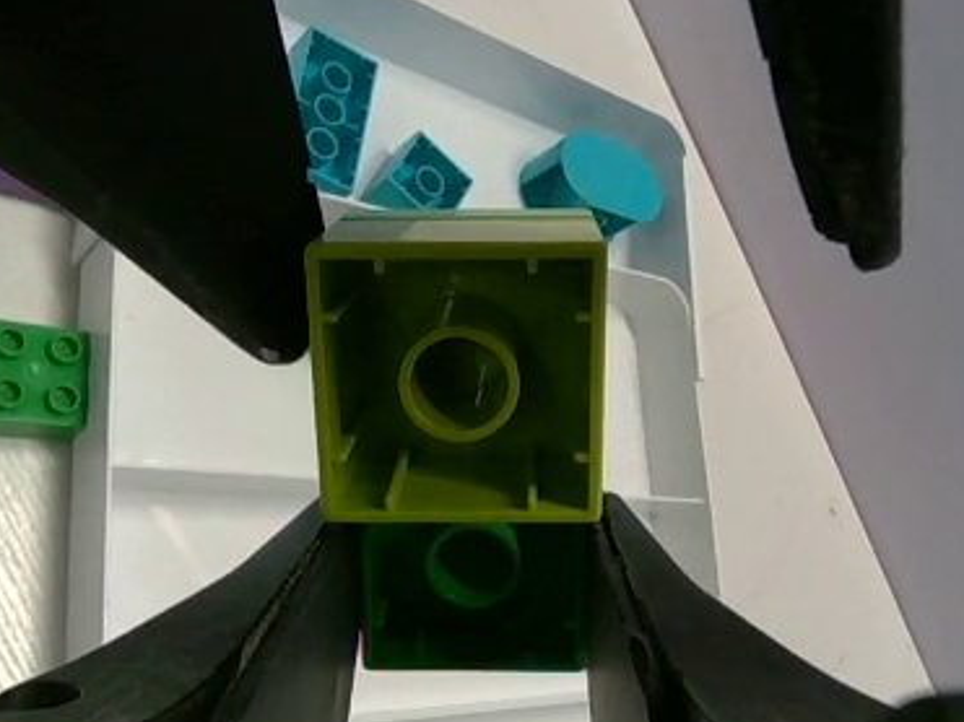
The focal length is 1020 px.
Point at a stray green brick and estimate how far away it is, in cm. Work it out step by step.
Location: (29, 372)
Opposite edges: (21, 434), (32, 326)
Size in pixels = √((32 − 21)² + (434 − 326)²) = 109 px
Physical size ≈ 3.3 cm
Distance = focal length × physical size ÷ size in pixels = 1020 × 3.3 ÷ 109 = 30.9 cm
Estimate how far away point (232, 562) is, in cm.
34.6
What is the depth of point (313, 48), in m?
0.399
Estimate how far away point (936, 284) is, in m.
0.524
